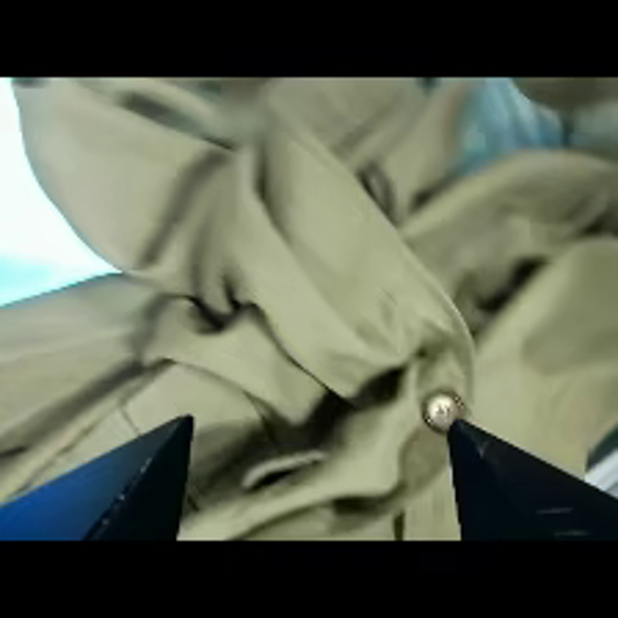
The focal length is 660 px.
Not the pixel distance, the real one: how far is pixel 70,326 from pixel 37,420? No need to be exact.
=> 5 cm
What's the range from the camera to pixel 26,150? No need to be exact.
=> 29 cm
Give me the range from the camera to pixel 17,111. No need to be exact.
=> 28 cm
From the viewpoint of this shot, is pixel 53,387 under 70 cm away? Return a boolean.
=> true
How far apart, point to point, are pixel 26,150 and pixel 34,186? No need to be exact.
=> 2 cm
Estimate depth: pixel 37,420. No need to be exact.
=> 31 cm
Distance of pixel 34,340 from the lens? No need to be exact.
=> 30 cm
